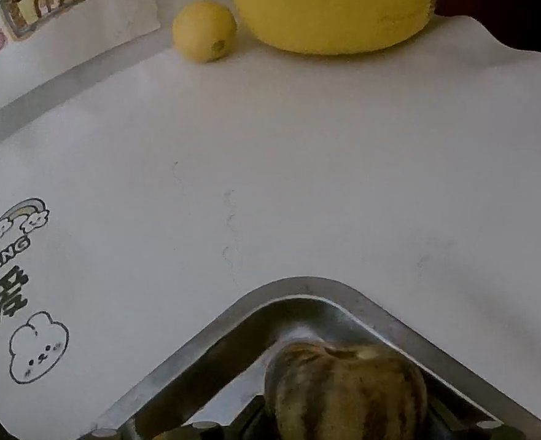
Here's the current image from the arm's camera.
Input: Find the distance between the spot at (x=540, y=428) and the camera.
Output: 126 millimeters
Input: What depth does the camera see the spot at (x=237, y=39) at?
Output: 414 millimeters
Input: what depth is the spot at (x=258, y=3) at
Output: 322 millimeters
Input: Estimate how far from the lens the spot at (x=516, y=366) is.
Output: 161 millimeters
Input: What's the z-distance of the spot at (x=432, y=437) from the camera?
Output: 102 millimeters
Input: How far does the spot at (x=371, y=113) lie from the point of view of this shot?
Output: 295 millimeters
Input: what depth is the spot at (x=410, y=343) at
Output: 164 millimeters
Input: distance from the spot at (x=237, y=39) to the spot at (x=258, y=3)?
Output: 94 millimeters
